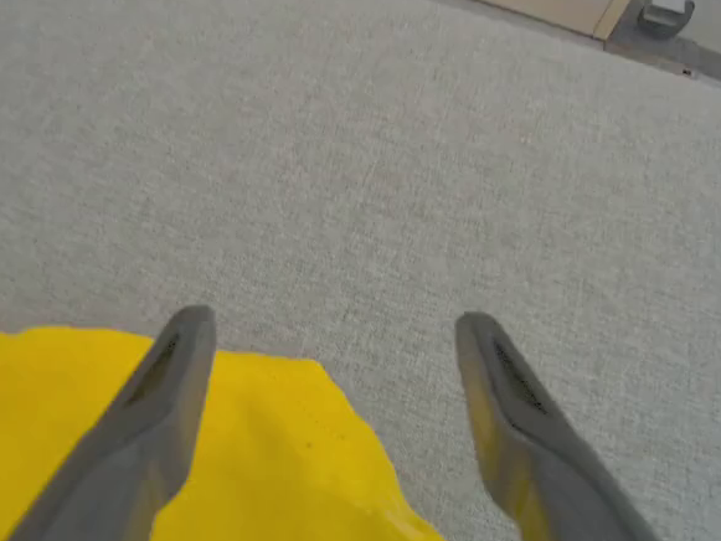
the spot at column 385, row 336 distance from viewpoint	19.1 cm
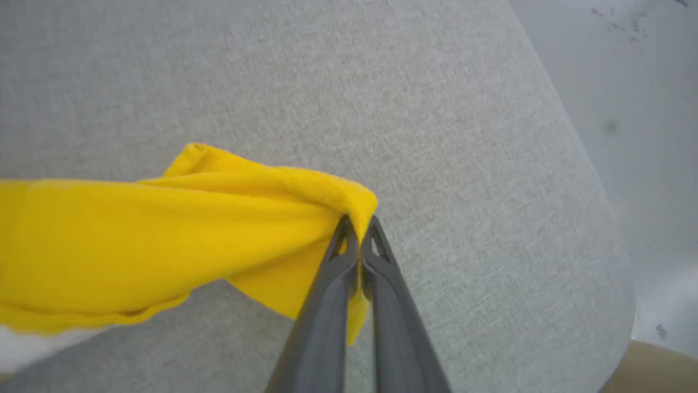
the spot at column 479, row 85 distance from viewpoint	16.3 cm
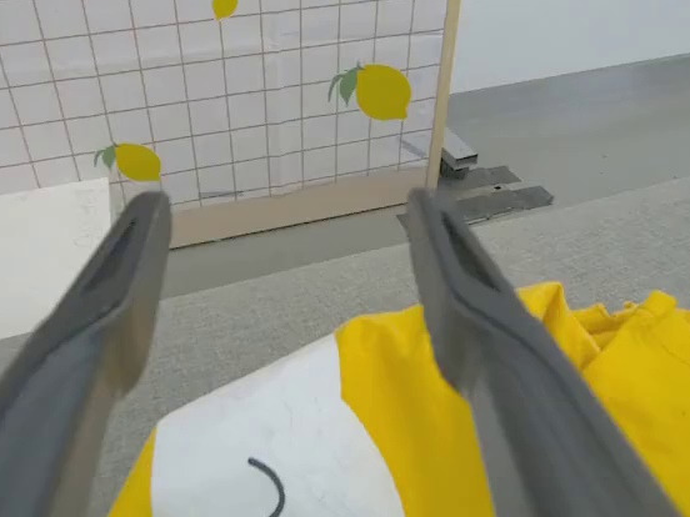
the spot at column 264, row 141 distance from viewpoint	78.5 cm
